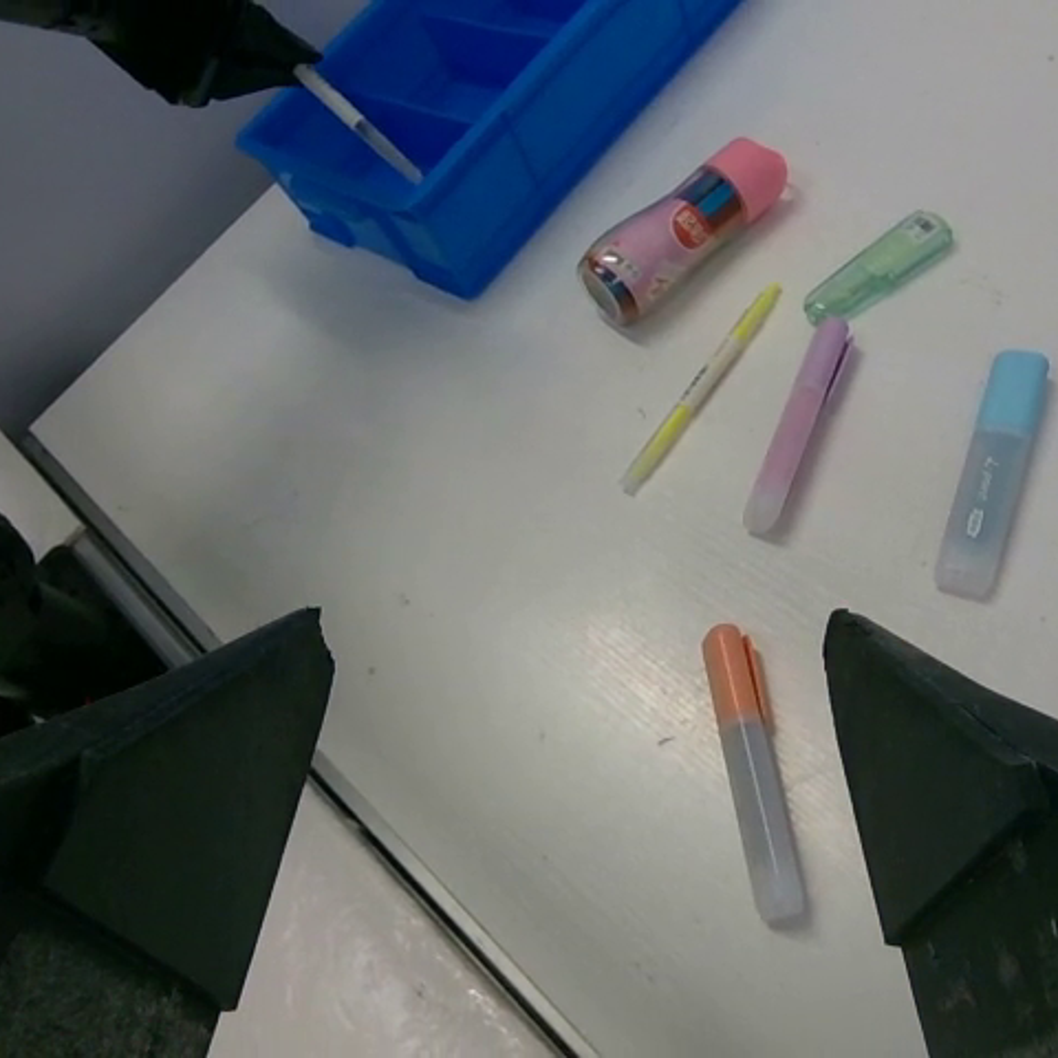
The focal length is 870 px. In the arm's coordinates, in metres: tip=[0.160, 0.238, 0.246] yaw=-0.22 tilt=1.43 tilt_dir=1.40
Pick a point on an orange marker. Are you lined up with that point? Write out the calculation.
Orange marker: at (732, 662)
Spot straight below the gripper: (796, 859)
Error right in the picture ≈ -0.016 m
Error up in the picture ≈ 0.078 m
Picture right, in the arm's axes = (cos(yaw), sin(yaw)) = (cos(-0.22), sin(-0.22)) = (0.976, -0.218)
Picture up, in the arm's axes = (-sin(yaw), cos(yaw)) = (0.218, 0.976)
Move = error right * picture right + error up * picture up = -0.016 * (0.976, -0.218) + 0.078 * (0.218, 0.976) = (0.001, 0.080) m
New position = tip + move = (0.160, 0.238) + (0.001, 0.080) = (0.161, 0.318) m
Distance to move = sqrt(0.001^2 + 0.080^2) = 0.080 m
Lined up (within 0.02 m)? 0.080 >= 0.02, so no
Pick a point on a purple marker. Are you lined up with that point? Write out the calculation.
Purple marker: at (825, 362)
Spot straight below the gripper: (796, 859)
Error right in the picture ≈ 0.041 m
Error up in the picture ≈ 0.224 m
Picture right, in the arm's axes = (cos(yaw), sin(yaw)) = (cos(-0.22), sin(-0.22)) = (0.976, -0.218)
Picture up, in the arm's axes = (-sin(yaw), cos(yaw)) = (0.218, 0.976)
Move = error right * picture right + error up * picture up = 0.041 * (0.976, -0.218) + 0.224 * (0.218, 0.976) = (0.089, 0.210) m
New position = tip + move = (0.160, 0.238) + (0.089, 0.210) = (0.249, 0.448) m
Distance to move = sqrt(0.089^2 + 0.210^2) = 0.228 m
Lined up (within 0.02 m)? 0.228 >= 0.02, so no
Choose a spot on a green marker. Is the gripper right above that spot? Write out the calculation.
Green marker: at (920, 241)
Spot straight below the gripper: (796, 859)
Error right in the picture ≈ 0.097 m
Error up in the picture ≈ 0.293 m
Picture right, in the arm's axes = (cos(yaw), sin(yaw)) = (cos(-0.22), sin(-0.22)) = (0.976, -0.218)
Picture up, in the arm's axes = (-sin(yaw), cos(yaw)) = (0.218, 0.976)
Move = error right * picture right + error up * picture up = 0.097 * (0.976, -0.218) + 0.293 * (0.218, 0.976) = (0.159, 0.265) m
New position = tip + move = (0.160, 0.238) + (0.159, 0.265) = (0.319, 0.503) m
Distance to move = sqrt(0.159^2 + 0.265^2) = 0.309 m
Lined up (within 0.02 m)? 0.309 >= 0.02, so no
